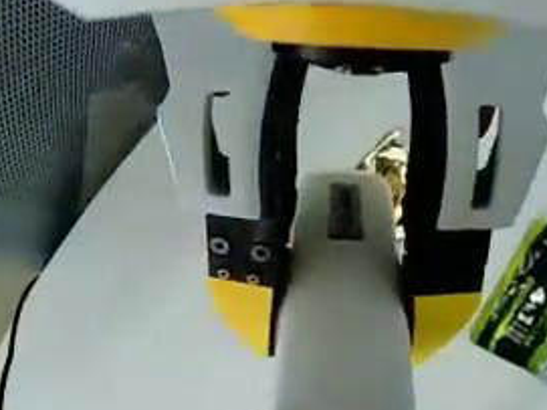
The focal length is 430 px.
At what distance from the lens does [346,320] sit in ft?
0.382

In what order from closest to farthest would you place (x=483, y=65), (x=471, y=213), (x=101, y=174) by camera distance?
1. (x=483, y=65)
2. (x=471, y=213)
3. (x=101, y=174)

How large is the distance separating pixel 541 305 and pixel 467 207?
0.273m

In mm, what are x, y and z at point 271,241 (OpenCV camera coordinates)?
(-1, 10, 117)

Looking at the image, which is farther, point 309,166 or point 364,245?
point 309,166

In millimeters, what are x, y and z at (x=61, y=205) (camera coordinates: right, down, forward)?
(-147, -3, 270)

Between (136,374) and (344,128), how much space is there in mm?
226

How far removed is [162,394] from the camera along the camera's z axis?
283 millimetres

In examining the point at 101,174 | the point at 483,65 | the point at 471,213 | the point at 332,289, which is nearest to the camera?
the point at 483,65

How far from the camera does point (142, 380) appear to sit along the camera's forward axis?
28.1 cm

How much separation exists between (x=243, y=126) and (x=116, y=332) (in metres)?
0.232

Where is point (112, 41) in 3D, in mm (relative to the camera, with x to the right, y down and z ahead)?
(-105, -103, 243)

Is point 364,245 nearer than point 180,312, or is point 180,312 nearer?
point 364,245

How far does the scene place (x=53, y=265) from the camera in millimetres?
271

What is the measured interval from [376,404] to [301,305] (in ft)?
0.125

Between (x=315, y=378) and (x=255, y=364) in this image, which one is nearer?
(x=315, y=378)

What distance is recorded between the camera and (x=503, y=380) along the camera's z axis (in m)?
0.305

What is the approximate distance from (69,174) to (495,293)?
32.6 cm

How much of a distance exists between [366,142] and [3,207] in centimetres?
24.2

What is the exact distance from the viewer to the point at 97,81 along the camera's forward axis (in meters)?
0.252

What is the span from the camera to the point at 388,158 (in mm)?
280

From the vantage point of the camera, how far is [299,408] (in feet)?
0.325

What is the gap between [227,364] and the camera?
285 millimetres
